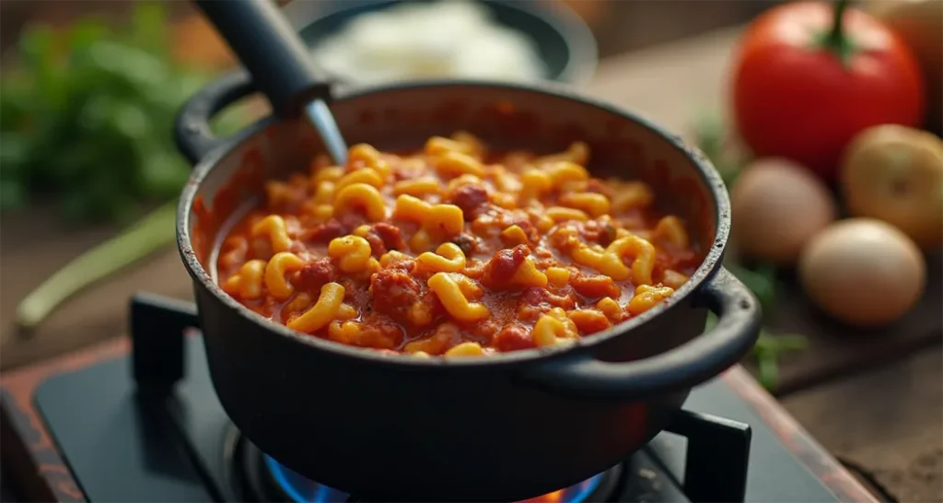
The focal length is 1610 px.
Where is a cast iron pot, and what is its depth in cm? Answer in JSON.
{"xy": [483, 394], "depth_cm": 56.6}
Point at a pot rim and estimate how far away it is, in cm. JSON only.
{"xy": [459, 362], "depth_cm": 55.4}
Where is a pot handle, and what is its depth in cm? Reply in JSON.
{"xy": [665, 363], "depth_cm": 55.4}
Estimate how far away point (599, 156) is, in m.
0.756
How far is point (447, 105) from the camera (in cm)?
76.3
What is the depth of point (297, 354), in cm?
56.9
